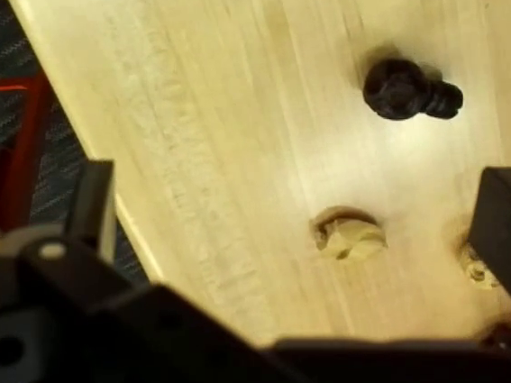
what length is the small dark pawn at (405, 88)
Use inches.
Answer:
1.6 inches
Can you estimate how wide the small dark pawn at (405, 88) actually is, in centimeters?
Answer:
2.3 centimeters
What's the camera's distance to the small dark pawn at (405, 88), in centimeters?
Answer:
27.0 centimeters
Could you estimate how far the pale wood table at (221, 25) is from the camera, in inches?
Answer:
10.7 inches
